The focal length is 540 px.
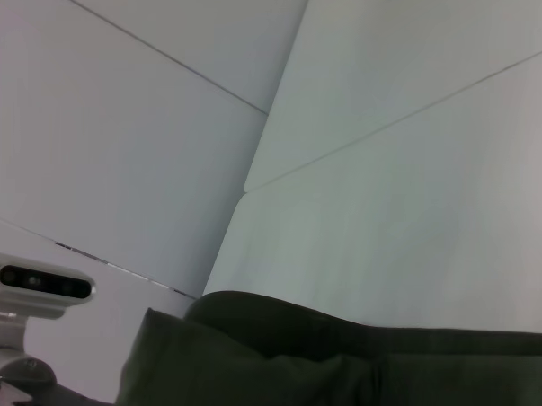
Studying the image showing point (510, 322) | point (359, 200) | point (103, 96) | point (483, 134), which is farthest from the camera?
point (103, 96)

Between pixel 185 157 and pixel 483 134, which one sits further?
pixel 185 157

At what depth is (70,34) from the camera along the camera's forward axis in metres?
0.97

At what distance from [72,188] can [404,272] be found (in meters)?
0.66

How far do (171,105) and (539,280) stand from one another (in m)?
0.80

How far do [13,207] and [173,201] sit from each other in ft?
0.87

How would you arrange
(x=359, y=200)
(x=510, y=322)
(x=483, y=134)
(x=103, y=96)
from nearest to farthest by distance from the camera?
(x=510, y=322)
(x=483, y=134)
(x=359, y=200)
(x=103, y=96)

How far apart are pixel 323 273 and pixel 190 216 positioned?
1.553 feet

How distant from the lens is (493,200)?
16.74 inches

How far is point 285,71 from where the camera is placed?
3.626 ft

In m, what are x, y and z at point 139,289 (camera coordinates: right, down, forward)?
(-0.235, 0.156, 0.981)

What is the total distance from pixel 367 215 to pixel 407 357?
0.673 feet

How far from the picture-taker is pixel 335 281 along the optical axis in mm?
580

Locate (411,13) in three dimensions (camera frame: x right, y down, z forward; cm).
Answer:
(18.1, -24.4, 71.0)

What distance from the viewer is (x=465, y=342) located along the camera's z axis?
14.96 inches

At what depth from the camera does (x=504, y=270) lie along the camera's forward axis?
1.262ft

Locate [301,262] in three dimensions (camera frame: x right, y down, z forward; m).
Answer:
(0.038, 0.074, 0.674)

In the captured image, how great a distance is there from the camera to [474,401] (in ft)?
1.14

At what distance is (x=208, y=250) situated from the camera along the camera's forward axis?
104.0 cm

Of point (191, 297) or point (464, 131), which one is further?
point (191, 297)

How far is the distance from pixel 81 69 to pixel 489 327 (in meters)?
0.83

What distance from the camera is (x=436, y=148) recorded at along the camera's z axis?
525 mm

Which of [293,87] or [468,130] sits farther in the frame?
[293,87]
